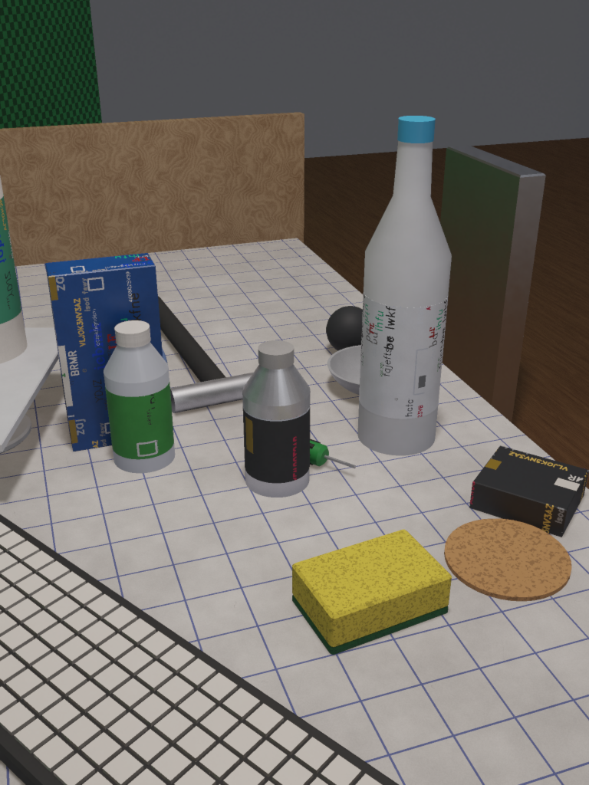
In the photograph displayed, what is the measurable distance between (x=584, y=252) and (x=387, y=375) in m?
3.195

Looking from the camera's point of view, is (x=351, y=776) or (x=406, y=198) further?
(x=406, y=198)

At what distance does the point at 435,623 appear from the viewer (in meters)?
0.591

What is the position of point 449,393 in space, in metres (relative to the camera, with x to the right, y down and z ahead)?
(0.168, 0.001, 0.904)

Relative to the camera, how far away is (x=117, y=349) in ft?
2.390

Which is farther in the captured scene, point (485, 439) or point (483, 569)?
point (485, 439)

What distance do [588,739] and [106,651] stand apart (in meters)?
0.305

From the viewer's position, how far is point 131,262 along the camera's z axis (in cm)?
74.8

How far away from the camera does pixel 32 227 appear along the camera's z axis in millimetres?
1260

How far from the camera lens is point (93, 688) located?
517 mm

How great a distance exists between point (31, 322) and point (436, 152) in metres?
4.877

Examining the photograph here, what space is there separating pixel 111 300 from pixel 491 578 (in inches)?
15.66

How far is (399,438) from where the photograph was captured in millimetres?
782

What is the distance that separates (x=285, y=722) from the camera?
494mm

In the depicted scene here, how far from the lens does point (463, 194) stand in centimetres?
199.7

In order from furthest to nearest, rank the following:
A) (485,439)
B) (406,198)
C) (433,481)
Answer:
1. (485,439)
2. (433,481)
3. (406,198)

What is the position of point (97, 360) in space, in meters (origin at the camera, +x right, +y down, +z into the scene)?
(-0.180, -0.029, 0.763)
